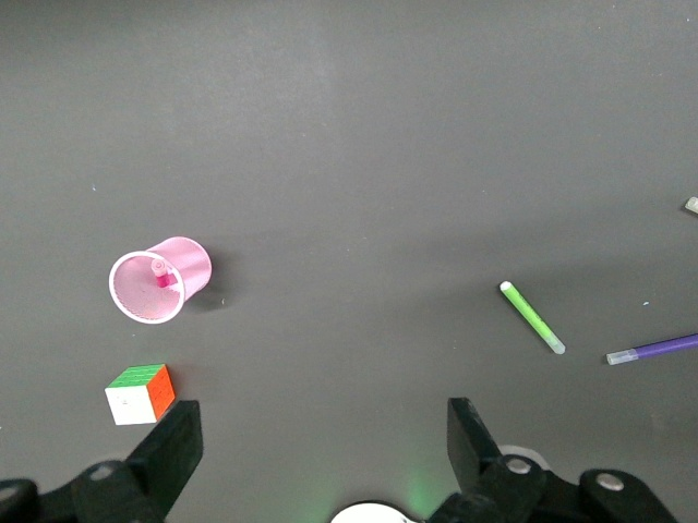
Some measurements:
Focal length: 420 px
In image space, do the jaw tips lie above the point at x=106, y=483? yes
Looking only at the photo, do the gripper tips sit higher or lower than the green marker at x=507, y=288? lower
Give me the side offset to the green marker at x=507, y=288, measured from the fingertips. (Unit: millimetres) 214 to the right
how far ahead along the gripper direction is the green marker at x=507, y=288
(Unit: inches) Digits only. 15.4
